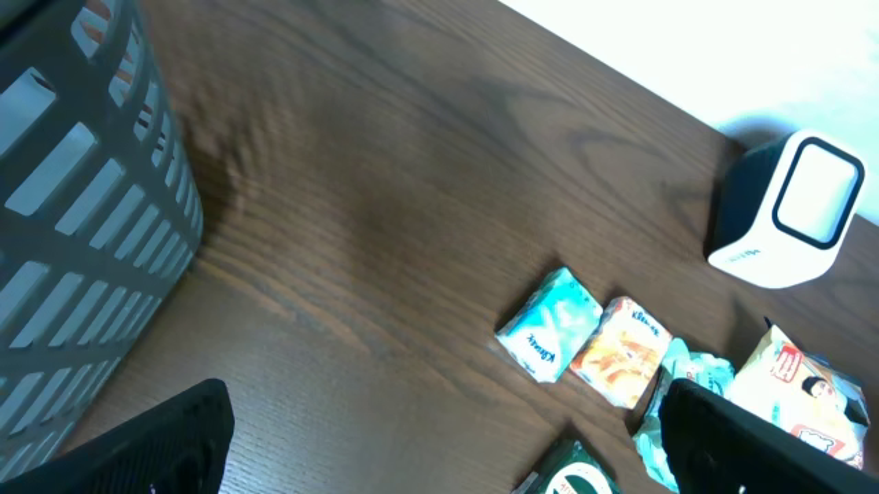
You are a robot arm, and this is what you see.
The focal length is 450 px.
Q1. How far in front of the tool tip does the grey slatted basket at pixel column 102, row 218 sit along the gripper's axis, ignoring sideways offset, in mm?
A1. About 82 mm, forward only.

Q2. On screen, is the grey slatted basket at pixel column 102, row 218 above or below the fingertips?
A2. The grey slatted basket at pixel column 102, row 218 appears above the fingertips in the shot.

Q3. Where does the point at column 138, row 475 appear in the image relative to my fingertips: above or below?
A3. In the image, the point at column 138, row 475 is below the fingertips.

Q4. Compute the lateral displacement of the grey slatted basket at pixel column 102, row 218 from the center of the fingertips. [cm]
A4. Approximately 12.7 cm to the left.

